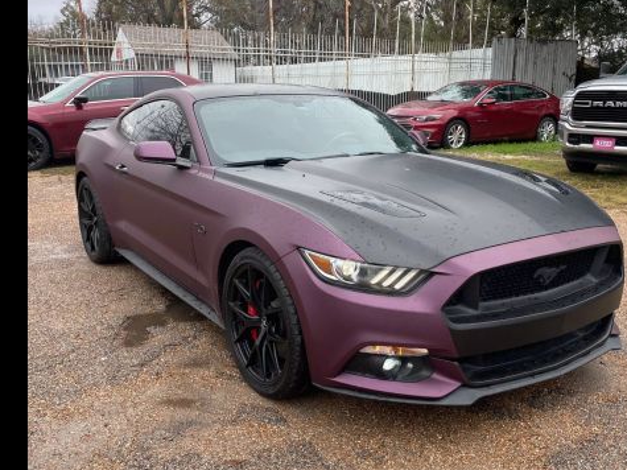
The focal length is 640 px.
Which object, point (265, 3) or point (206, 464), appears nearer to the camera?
point (206, 464)

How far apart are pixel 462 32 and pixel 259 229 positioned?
23577 mm

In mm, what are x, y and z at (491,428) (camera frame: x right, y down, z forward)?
(816, 886, 2866)

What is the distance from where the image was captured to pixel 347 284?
261 cm

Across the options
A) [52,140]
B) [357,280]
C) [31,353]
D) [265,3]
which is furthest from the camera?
[265,3]

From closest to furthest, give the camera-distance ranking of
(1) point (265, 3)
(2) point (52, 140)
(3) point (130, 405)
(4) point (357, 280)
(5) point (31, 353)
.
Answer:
(4) point (357, 280) → (3) point (130, 405) → (5) point (31, 353) → (2) point (52, 140) → (1) point (265, 3)

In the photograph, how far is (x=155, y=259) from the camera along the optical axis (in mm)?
4248

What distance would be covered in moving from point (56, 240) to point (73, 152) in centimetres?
528

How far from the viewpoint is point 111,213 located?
16.3 ft

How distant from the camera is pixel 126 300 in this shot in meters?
4.67

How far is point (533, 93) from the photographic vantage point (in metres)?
14.4

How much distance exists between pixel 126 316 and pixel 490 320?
8.85ft

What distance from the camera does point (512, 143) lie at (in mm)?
14312

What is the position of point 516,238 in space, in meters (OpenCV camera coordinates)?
(0.88, 0.01, 2.73)

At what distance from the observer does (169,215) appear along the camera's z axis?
155 inches

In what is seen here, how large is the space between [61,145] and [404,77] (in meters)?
11.7

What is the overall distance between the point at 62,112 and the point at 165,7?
33.5 m

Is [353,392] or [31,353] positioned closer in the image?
[353,392]

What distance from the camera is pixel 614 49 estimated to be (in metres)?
20.1

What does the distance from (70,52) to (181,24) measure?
97.5ft

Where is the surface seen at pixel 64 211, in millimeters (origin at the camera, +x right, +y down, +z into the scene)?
(-3006, -273, 7919)

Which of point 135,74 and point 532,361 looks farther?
point 135,74

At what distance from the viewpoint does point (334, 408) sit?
10.1 feet
